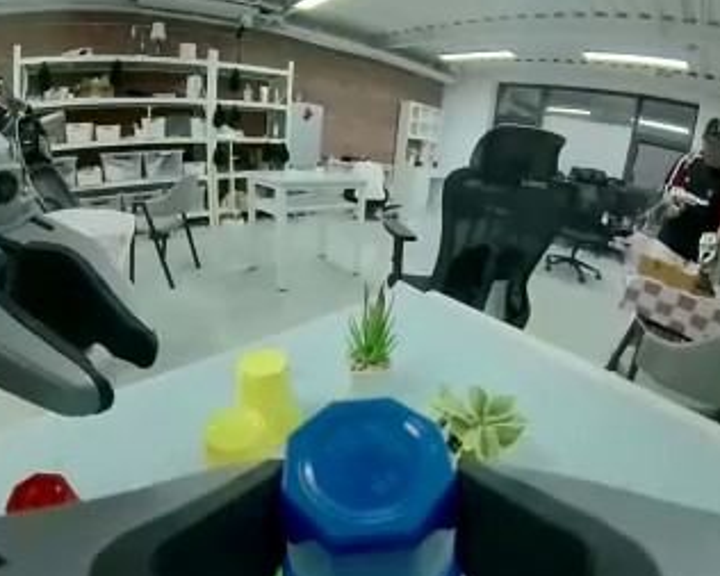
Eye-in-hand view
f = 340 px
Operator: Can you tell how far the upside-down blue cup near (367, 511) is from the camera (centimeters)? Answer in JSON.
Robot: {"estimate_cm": 7.2}
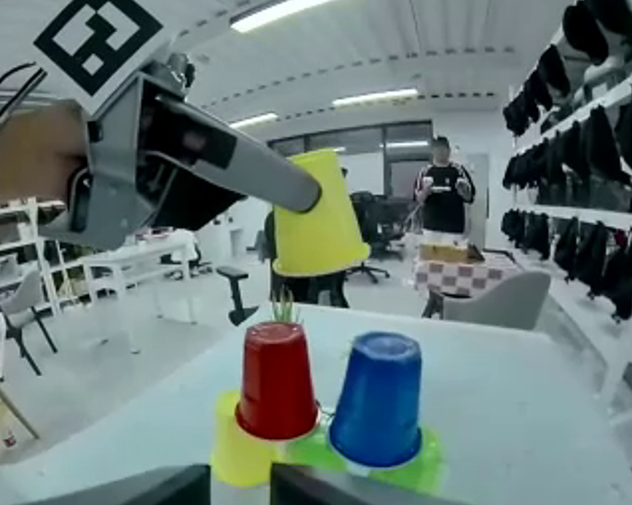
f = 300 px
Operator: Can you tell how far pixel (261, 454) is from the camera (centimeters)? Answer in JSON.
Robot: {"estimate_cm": 23.0}
